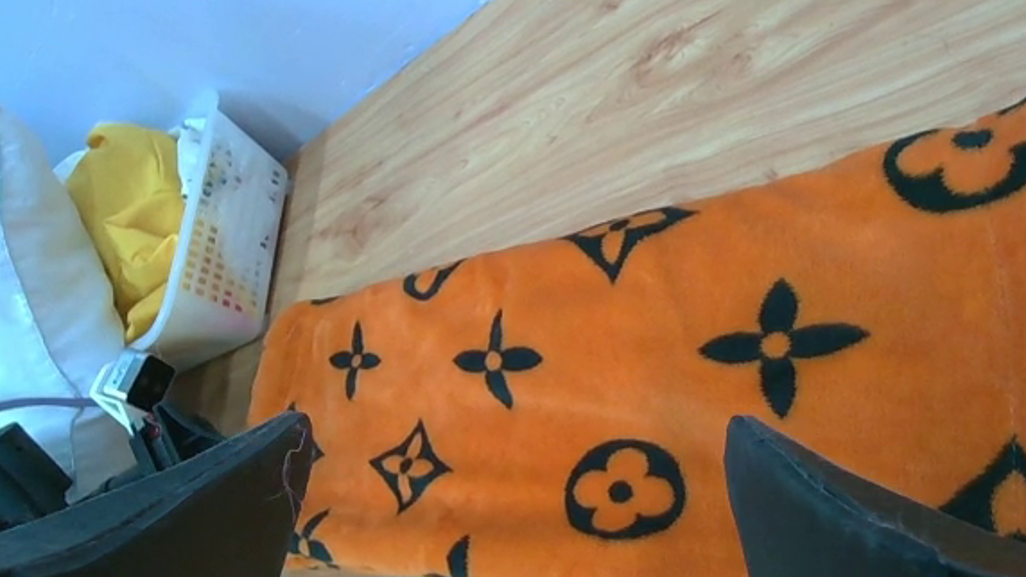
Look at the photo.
Q1. Not the length, the width: how wide is the plain yellow cloth? Roughly is fine.
A1. The span of the plain yellow cloth from edge to edge is 0.08 m.

Q2. What's farther from the viewpoint: the pillowcase or the plain yellow cloth?
A2. For the pillowcase versus the plain yellow cloth, the deeper object is the plain yellow cloth.

Q3. Longest visible extent of the plain yellow cloth? Roughly is fine.
A3. The estimated length of the plain yellow cloth is 0.20 m.

Q4. Depth reading at the pillow? Roughly is fine.
A4. From where the picture was taken, the pillow is about 0.55 m away.

